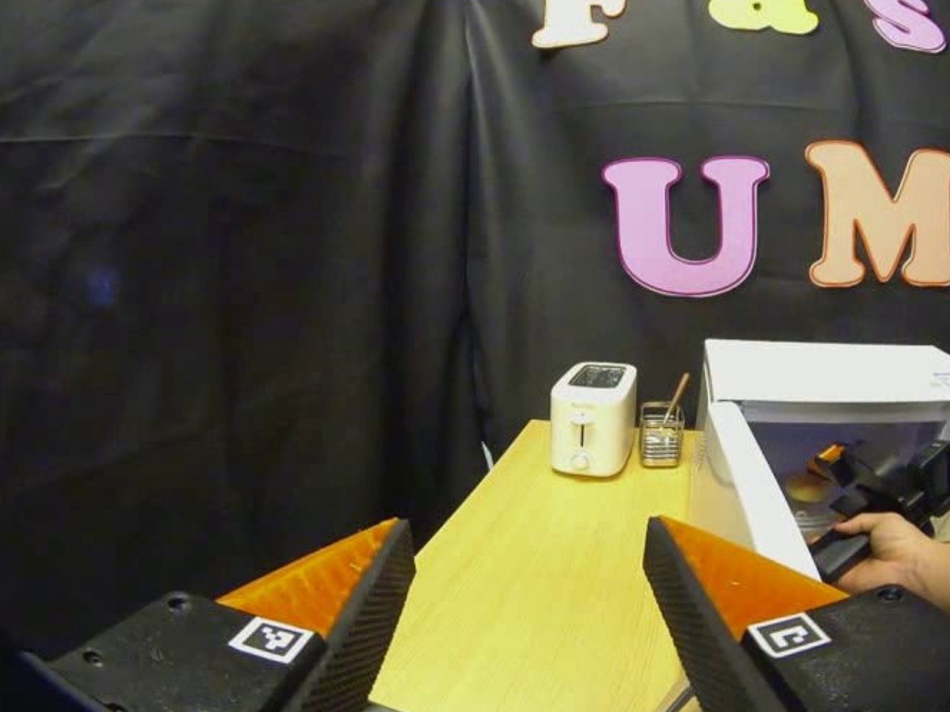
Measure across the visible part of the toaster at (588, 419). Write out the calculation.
Real size ~ 12.7 cm
Edge pixels: (550, 419), (635, 419)
Size in pixels = 635 - 550 = 85 px
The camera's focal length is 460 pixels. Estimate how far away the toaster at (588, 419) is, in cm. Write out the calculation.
Distance from the camera = focal length * real size / size in pixels = 460 * 12.7 / 85 = 68.7 cm
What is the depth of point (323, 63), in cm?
56.7
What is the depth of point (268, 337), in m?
0.533
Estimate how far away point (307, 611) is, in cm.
7.7
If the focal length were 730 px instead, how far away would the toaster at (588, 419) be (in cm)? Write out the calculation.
Distance from the camera = focal length * real size / size in pixels = 730 * 12.7 / 85 = 109.1 cm
